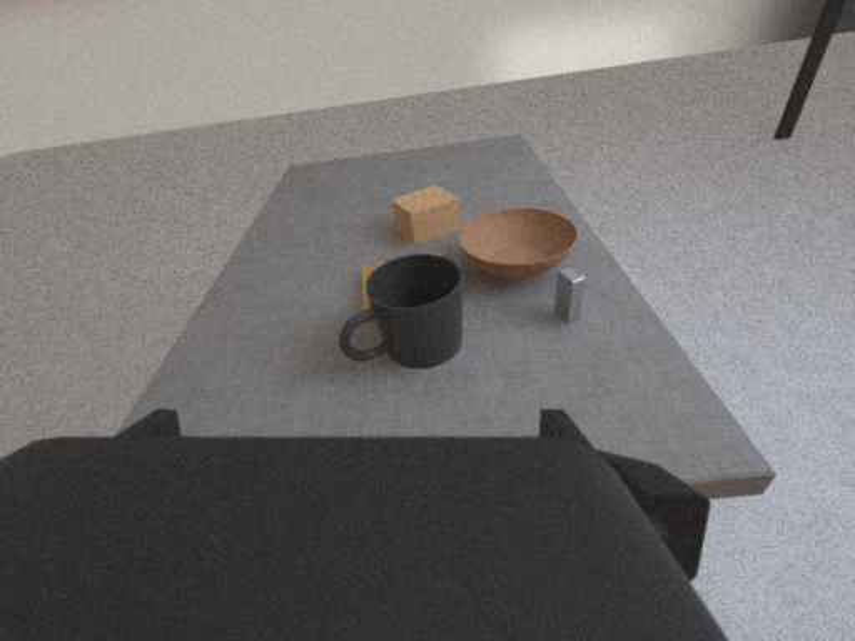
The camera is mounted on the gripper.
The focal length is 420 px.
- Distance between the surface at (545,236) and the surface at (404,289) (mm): 200
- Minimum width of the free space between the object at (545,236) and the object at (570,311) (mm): 29
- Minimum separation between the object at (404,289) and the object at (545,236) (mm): 54
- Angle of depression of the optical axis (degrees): 39
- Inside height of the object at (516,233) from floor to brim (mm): 38
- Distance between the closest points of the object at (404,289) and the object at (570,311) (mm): 94
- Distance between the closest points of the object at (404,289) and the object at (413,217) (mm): 153
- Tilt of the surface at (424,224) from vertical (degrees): 0
